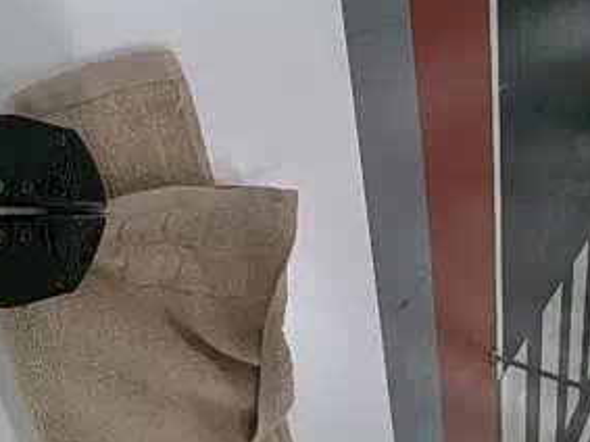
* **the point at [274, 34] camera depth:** 313 mm
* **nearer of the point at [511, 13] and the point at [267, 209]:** the point at [267, 209]
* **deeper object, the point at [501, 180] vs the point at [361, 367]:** the point at [501, 180]
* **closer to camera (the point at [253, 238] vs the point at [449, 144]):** the point at [253, 238]
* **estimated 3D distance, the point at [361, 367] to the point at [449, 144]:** 2095 mm
